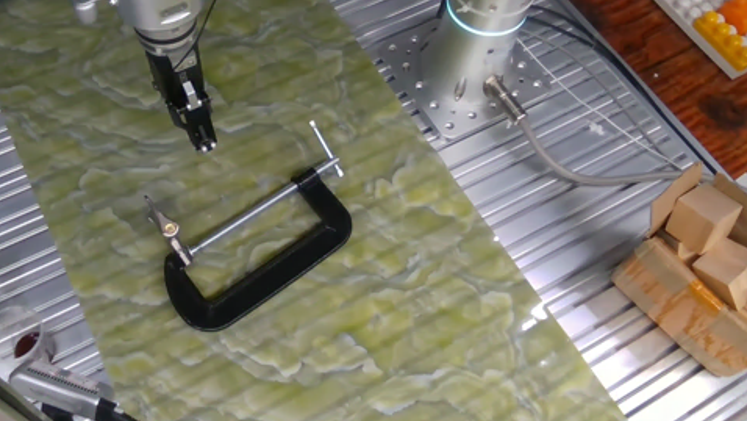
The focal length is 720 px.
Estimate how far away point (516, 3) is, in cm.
103.1
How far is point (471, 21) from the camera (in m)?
1.074
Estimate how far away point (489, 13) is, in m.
1.046
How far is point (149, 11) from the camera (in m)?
0.714
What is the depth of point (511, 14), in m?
1.050
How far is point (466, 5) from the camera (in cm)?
105.9
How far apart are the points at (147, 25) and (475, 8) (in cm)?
52.5
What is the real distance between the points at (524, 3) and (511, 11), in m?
0.020
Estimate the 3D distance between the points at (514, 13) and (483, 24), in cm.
4.6
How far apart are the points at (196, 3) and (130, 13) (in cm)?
6.7
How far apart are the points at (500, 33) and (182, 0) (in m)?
0.554
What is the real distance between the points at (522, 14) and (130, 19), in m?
0.604
